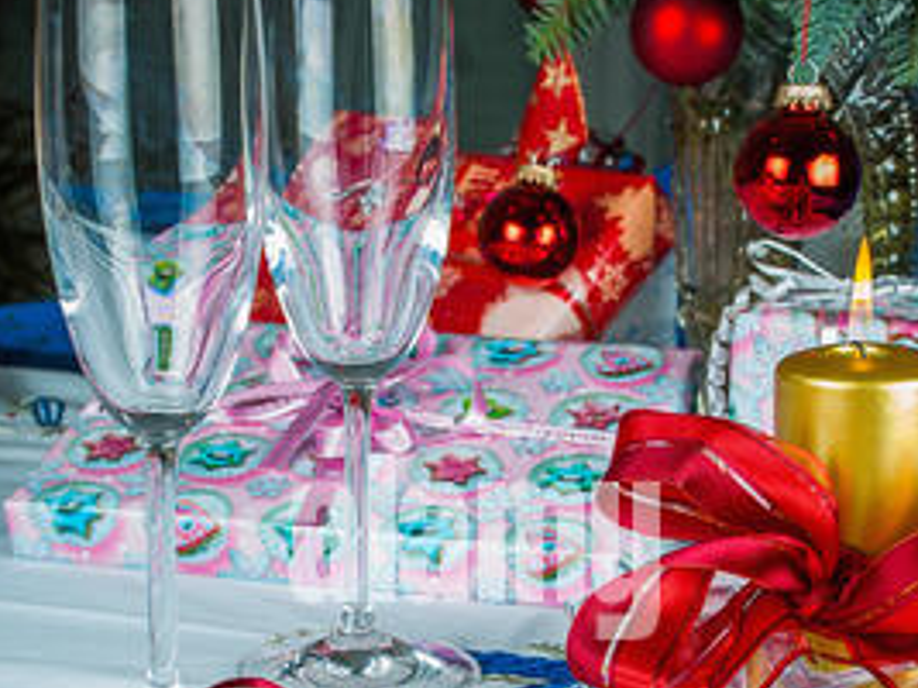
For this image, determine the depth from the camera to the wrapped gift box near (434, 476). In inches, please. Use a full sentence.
Seen from the camera, the wrapped gift box near (434, 476) lies at a depth of 39.3 in.

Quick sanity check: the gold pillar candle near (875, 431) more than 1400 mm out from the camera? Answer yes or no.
no

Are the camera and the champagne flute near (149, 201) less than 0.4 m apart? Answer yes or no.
no

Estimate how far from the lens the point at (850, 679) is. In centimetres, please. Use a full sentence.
From where the picture was taken, the point at (850, 679) is about 76.5 cm away.

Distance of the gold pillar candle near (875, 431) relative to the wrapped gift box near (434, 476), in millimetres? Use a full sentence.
A straight line from the wrapped gift box near (434, 476) to the gold pillar candle near (875, 431) would be 257 mm long.

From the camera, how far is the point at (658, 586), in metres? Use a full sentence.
In this image, the depth of the point at (658, 586) is roughly 0.779 m.

